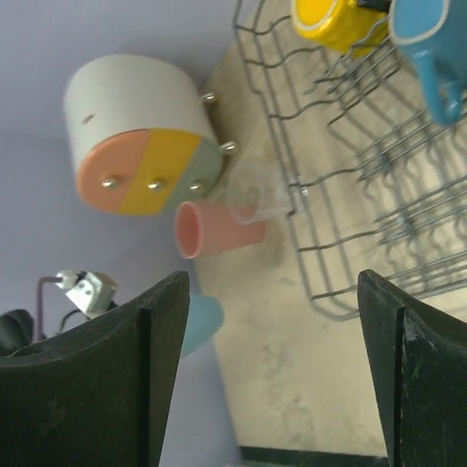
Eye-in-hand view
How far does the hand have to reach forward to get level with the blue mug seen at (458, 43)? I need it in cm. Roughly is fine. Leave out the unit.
23

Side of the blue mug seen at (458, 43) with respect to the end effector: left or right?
right

